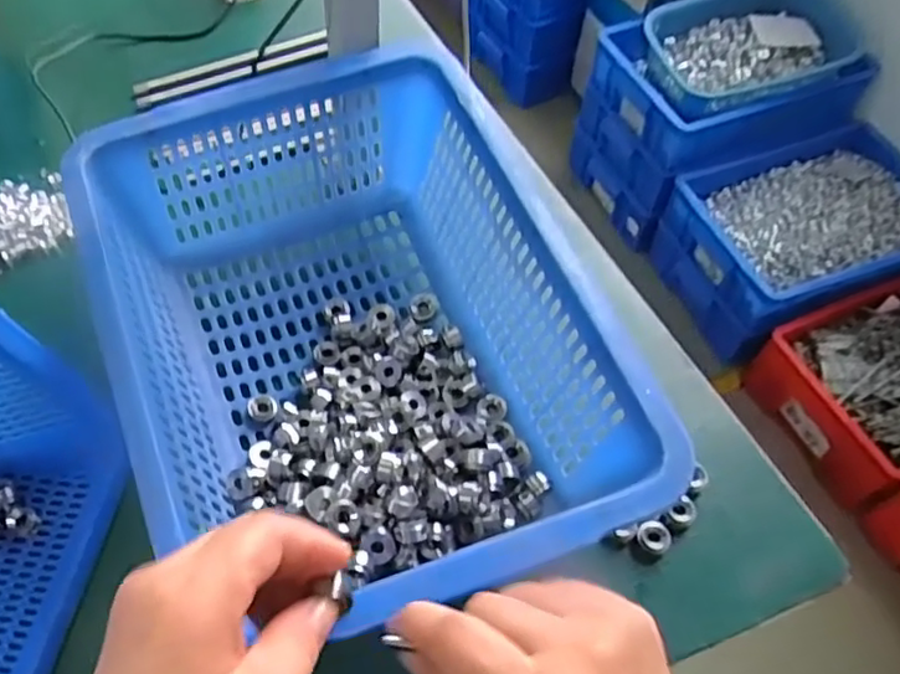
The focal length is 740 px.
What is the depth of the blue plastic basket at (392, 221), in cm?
46.6
